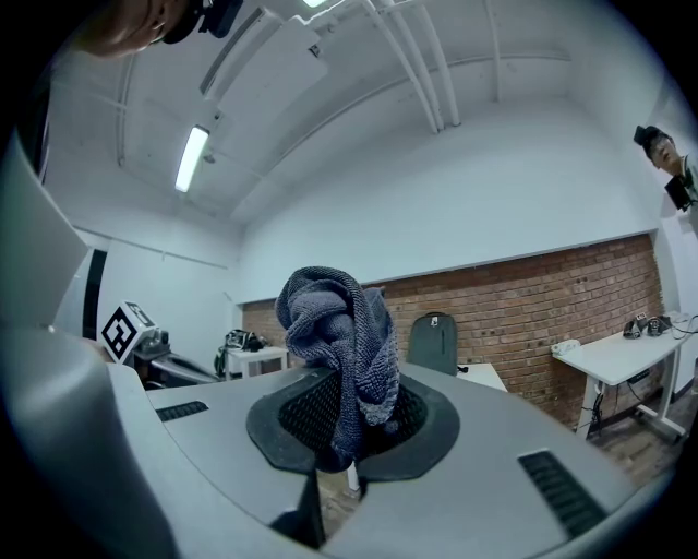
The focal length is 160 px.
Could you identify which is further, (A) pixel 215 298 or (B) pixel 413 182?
(A) pixel 215 298

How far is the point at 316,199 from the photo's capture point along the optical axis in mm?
1932

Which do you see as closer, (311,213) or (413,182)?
(413,182)

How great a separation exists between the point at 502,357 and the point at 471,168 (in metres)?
1.388

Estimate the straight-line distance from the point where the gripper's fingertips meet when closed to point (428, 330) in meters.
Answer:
1.060

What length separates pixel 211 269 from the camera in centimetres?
263.3

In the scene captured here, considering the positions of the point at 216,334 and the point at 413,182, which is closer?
the point at 413,182

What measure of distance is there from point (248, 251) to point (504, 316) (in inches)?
148.16

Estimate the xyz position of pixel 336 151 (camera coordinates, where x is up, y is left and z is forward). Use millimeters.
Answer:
(1641, 257, 1831)

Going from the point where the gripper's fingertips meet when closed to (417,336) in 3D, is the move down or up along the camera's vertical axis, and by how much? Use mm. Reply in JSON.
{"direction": "down", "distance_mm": 327}

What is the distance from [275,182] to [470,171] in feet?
8.548

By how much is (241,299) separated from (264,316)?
78.7 cm

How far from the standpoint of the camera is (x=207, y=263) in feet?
8.517

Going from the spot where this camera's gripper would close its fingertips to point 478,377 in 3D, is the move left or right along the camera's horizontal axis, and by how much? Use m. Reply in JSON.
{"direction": "right", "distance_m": 0.657}

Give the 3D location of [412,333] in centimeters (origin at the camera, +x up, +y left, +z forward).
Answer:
(-37.3, -37.8, 104.7)

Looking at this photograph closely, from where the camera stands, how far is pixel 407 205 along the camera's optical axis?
125.2 centimetres

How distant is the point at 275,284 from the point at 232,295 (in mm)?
1623

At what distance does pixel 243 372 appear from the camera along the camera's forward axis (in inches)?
54.77

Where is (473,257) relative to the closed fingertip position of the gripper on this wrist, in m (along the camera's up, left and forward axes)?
(0.185, -0.755, 0.816)

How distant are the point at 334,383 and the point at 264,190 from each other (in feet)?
10.395

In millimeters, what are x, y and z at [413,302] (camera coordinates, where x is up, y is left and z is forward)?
(-192, -441, 1223)

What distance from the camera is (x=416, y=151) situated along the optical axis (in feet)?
4.245

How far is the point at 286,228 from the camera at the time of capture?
2.192 metres

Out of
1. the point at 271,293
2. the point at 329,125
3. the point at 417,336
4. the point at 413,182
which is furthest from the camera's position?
the point at 271,293

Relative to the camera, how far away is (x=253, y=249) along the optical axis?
2737 mm

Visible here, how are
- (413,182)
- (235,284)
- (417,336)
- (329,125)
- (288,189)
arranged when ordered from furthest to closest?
(235,284)
(288,189)
(329,125)
(413,182)
(417,336)

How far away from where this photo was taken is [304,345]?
0.093 m
